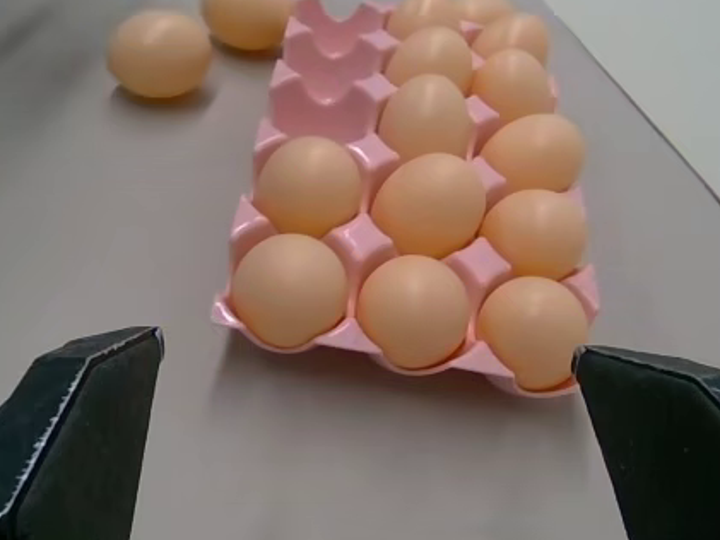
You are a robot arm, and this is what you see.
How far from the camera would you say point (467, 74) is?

32.8 cm

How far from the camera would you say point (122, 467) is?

8.0 cm

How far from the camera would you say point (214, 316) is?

21.7 cm

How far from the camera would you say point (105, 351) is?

7.9 cm

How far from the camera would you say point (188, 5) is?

39.3 cm

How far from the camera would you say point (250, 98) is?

34.7 cm

